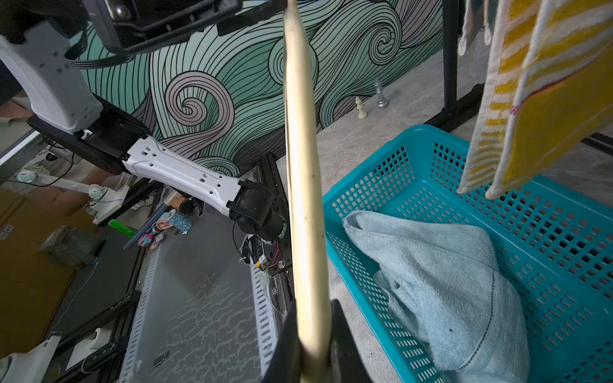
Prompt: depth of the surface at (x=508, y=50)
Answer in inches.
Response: 5.5 in

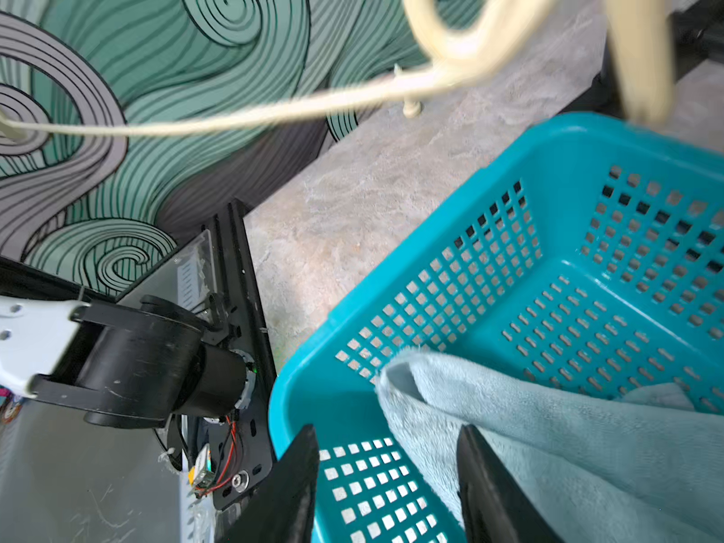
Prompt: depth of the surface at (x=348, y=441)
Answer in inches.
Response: 7.8 in

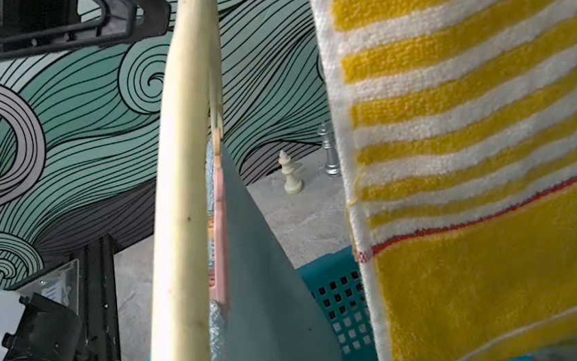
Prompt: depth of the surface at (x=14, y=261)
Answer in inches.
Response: 26.7 in

